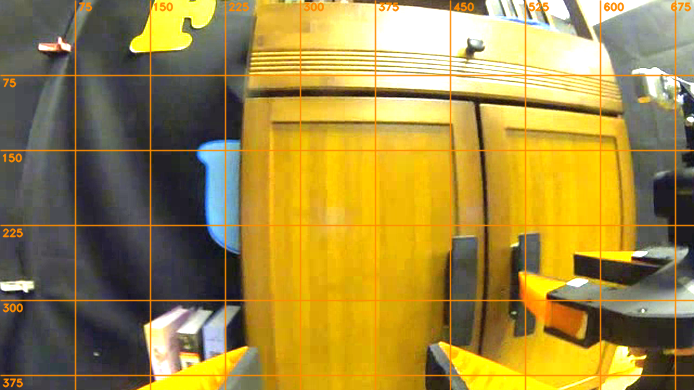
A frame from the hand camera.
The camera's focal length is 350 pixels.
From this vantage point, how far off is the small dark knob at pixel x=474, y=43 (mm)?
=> 400 mm
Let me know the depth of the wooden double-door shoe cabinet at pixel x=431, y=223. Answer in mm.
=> 401 mm
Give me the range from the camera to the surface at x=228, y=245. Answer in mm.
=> 789 mm
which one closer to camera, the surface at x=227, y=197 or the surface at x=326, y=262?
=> the surface at x=326, y=262
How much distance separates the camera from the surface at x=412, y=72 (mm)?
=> 409 mm
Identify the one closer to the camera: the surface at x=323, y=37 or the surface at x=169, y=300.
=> the surface at x=323, y=37
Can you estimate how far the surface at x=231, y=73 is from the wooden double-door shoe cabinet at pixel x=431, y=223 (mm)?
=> 714 mm
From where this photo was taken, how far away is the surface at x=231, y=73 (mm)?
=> 829 mm
